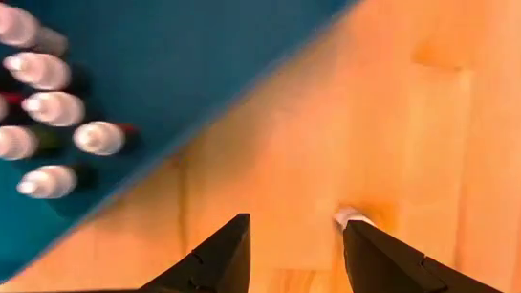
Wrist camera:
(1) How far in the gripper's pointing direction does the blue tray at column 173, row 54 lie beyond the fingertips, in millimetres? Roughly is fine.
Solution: 107 millimeters
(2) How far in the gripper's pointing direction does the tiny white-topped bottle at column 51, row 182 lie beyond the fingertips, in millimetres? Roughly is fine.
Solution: 47 millimeters
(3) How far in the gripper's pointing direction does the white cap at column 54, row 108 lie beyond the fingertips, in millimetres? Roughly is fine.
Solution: 57 millimeters
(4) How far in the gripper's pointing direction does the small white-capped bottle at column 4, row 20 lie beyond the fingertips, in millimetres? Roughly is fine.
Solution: 65 millimeters
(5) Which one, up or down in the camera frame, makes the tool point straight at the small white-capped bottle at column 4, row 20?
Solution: up
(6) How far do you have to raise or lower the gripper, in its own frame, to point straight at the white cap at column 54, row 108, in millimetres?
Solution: up: 35 millimeters
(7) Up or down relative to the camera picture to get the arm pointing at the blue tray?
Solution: up
